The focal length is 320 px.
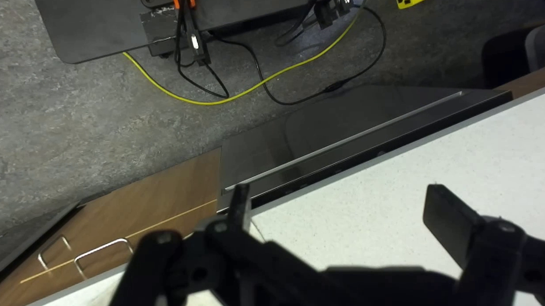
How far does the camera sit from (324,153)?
26.44 inches

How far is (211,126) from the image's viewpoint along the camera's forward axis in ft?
4.490

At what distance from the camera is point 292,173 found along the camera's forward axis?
61.8 cm

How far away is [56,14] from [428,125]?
2.054 feet

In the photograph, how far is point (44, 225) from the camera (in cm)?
111.6

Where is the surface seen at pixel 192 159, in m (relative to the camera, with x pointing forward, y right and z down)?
(1.263, -0.314, 0.024)

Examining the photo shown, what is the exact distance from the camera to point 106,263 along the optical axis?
613 millimetres

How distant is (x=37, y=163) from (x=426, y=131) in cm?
145.0

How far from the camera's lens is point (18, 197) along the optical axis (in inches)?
53.35

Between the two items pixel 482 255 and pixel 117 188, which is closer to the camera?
pixel 482 255

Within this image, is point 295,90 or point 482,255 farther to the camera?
point 295,90

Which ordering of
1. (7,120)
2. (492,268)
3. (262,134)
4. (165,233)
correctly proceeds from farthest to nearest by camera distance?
1. (7,120)
2. (262,134)
3. (165,233)
4. (492,268)

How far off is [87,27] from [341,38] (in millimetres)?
1066

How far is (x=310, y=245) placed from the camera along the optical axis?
543 millimetres

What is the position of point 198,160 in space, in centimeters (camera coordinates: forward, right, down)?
(119.3, -27.2, 2.8)

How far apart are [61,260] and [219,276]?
78.9 centimetres

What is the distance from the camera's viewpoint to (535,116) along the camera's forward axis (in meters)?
0.555

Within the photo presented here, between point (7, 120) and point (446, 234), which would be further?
point (7, 120)

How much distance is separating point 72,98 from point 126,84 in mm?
216

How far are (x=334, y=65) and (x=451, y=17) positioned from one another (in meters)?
0.562

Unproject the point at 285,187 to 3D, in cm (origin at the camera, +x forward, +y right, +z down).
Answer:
(57.3, 2.3, 6.2)

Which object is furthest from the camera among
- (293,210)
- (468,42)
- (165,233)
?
(468,42)

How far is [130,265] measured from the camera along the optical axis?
0.316 ft
